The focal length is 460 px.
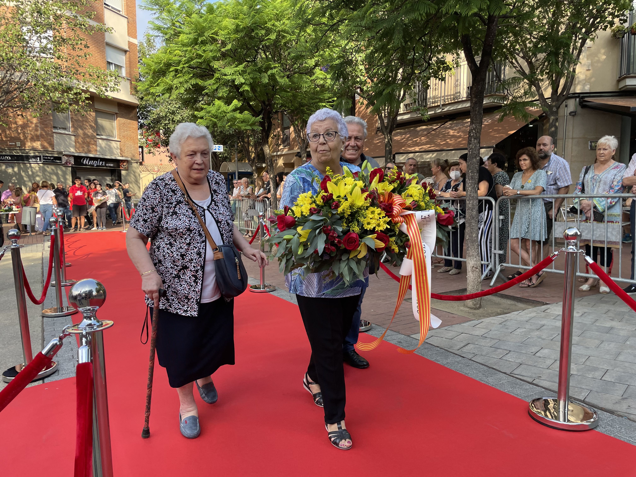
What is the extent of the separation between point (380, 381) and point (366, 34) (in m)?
3.42

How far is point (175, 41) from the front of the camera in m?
14.5

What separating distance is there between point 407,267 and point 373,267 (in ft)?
0.69

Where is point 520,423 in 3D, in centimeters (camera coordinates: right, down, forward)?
(136, 124, 307)

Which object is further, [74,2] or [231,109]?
[74,2]

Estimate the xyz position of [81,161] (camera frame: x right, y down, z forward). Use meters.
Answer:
(-13.10, -4.27, 25.33)

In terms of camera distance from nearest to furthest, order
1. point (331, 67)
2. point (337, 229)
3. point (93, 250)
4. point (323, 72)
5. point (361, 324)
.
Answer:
point (337, 229) → point (361, 324) → point (331, 67) → point (93, 250) → point (323, 72)

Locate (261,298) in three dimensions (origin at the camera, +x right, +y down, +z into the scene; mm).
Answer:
(-841, 897, 6840)

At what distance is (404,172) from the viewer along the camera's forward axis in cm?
363

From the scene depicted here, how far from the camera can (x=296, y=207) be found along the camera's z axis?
258 centimetres

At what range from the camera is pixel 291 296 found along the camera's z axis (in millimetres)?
6766

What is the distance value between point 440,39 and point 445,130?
13.9 metres

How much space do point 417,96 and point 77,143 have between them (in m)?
18.3

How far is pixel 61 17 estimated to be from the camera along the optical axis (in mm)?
16719

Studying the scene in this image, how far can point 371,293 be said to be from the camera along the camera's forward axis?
271 inches

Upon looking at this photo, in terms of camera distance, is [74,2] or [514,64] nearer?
[514,64]

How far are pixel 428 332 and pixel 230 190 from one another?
2754 cm

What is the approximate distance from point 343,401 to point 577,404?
175 cm

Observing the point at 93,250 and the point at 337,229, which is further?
the point at 93,250

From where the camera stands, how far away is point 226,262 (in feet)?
9.81

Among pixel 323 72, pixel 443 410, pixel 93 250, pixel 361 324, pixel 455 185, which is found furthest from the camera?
pixel 323 72

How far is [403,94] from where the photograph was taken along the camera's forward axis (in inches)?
473

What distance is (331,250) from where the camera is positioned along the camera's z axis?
8.26ft
